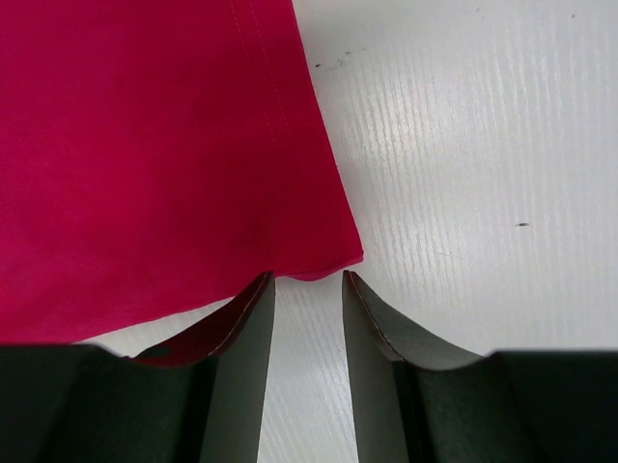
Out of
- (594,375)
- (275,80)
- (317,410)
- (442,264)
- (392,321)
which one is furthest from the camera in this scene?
(317,410)

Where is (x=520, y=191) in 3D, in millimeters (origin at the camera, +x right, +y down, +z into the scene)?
(91, -18, 159)

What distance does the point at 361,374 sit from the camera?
10.0 cm

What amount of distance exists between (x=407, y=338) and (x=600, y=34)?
147 millimetres

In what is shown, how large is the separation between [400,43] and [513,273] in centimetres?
11.2

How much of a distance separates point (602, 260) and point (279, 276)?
14.6cm

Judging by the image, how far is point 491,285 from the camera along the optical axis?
0.171 meters

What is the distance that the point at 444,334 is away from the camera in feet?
0.583

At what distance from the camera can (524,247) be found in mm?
166

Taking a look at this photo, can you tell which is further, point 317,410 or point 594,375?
point 317,410

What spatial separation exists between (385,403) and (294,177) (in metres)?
0.105

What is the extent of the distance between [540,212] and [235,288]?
139 mm

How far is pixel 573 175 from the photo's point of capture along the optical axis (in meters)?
0.157

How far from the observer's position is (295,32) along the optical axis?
0.467ft

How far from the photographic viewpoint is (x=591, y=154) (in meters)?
0.155

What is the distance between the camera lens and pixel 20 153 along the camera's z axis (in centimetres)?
15.2

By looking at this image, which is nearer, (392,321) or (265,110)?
(392,321)

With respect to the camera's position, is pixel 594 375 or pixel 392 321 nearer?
pixel 594 375

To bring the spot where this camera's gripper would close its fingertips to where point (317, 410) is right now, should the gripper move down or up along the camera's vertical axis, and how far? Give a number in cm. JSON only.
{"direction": "down", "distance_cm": 7.4}

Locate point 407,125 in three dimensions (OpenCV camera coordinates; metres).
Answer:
(0.041, -0.044, 0.153)

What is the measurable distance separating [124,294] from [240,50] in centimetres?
11.6

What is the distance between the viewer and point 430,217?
0.534ft

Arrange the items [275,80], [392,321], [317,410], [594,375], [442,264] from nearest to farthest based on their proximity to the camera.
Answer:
1. [594,375]
2. [392,321]
3. [275,80]
4. [442,264]
5. [317,410]

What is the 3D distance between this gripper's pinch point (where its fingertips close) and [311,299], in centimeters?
2.8

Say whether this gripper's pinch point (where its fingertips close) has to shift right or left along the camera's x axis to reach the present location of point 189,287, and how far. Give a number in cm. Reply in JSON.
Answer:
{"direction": "left", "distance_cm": 5.2}

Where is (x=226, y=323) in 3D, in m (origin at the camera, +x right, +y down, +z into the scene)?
(-0.020, 0.022, 0.090)

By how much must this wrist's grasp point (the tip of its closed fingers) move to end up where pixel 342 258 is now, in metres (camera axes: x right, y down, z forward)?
(0.016, -0.006, 0.017)
